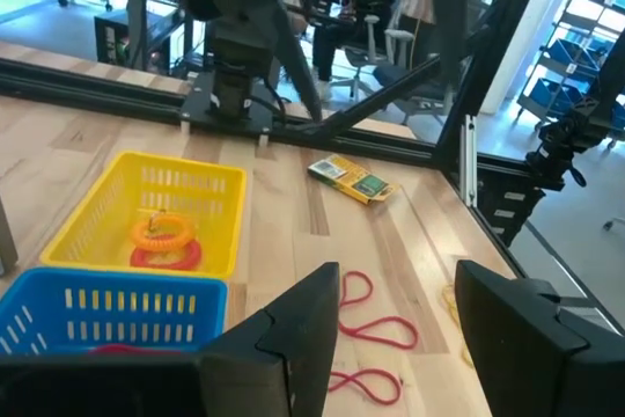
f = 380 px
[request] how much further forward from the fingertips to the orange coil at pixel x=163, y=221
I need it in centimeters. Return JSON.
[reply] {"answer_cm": 22.1}
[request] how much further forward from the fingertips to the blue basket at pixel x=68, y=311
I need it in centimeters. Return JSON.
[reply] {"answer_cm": 10.1}
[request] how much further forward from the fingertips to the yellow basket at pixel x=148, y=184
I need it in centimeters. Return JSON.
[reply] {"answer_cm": 24.6}
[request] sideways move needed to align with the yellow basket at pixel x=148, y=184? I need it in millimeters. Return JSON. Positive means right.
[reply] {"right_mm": -221}
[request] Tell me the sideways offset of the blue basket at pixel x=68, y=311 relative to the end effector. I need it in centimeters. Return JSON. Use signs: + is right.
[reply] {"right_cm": -19.9}
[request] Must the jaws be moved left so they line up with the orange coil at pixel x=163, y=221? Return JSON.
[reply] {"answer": true}
